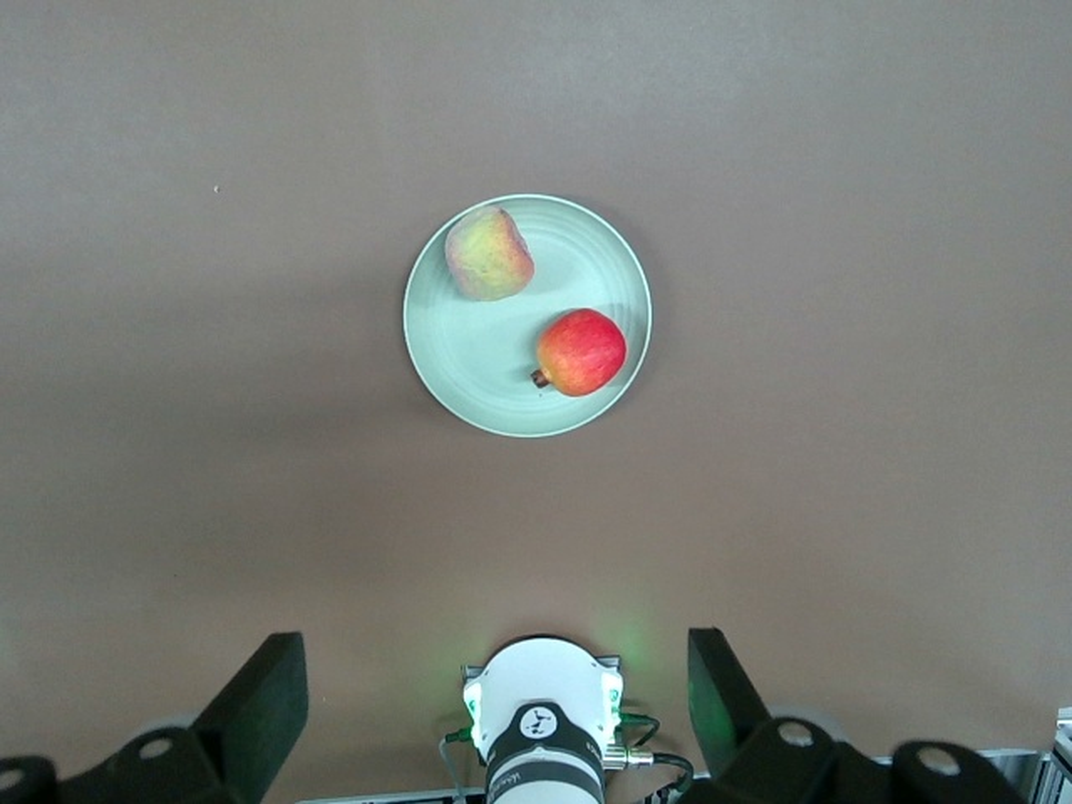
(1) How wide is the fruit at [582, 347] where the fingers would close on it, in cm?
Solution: About 7.5 cm.
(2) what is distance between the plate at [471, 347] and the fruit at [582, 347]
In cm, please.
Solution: 12.2 cm
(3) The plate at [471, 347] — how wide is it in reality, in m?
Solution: I'd put it at 0.224 m.
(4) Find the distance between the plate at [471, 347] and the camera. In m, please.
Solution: The plate at [471, 347] sits about 0.614 m away.
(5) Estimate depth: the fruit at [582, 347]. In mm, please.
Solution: It's 544 mm away.
